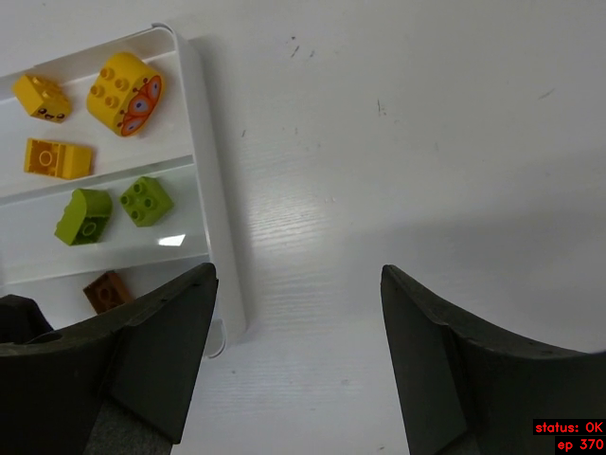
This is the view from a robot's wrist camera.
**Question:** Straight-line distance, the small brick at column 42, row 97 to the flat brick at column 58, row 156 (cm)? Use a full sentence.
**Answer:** The 3D distance between the small brick at column 42, row 97 and the flat brick at column 58, row 156 comes to 5.1cm.

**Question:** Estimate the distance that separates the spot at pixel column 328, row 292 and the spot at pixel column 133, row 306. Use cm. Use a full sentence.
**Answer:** The segment joining the spot at pixel column 328, row 292 and the spot at pixel column 133, row 306 has a length of 22.3cm.

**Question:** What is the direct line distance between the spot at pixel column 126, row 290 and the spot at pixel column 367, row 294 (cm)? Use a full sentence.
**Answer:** The distance of the spot at pixel column 126, row 290 from the spot at pixel column 367, row 294 is about 22.1cm.

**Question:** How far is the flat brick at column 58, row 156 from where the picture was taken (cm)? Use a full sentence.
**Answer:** The estimated depth of the flat brick at column 58, row 156 from the camera is 32.4cm.

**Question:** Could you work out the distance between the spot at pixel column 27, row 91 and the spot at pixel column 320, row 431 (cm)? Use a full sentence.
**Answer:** From the spot at pixel column 27, row 91 to the spot at pixel column 320, row 431 it is 38.7cm.

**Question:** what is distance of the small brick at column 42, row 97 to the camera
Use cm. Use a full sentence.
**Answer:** In this image, the depth of the small brick at column 42, row 97 is roughly 31.6cm.

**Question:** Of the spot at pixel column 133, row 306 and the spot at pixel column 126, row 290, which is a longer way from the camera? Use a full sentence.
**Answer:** In this photo, of the spot at pixel column 133, row 306 and the spot at pixel column 126, row 290, the more distant one is the spot at pixel column 126, row 290.

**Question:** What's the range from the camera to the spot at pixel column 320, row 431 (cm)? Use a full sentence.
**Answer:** The spot at pixel column 320, row 431 has a depth from the camera of 31.6cm.

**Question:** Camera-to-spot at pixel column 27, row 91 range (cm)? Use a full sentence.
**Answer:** The distance from the camera to the spot at pixel column 27, row 91 is 31.8cm.

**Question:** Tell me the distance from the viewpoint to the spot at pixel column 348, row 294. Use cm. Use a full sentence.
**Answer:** The spot at pixel column 348, row 294 has a depth from the camera of 30.6cm.

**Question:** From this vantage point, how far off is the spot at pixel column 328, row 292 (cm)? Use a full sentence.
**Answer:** Measured from the camera, the spot at pixel column 328, row 292 is 31.0cm away.

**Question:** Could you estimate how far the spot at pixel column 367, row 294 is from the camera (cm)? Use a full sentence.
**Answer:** Relative to the camera, the spot at pixel column 367, row 294 sits at a depth of 30.3cm.

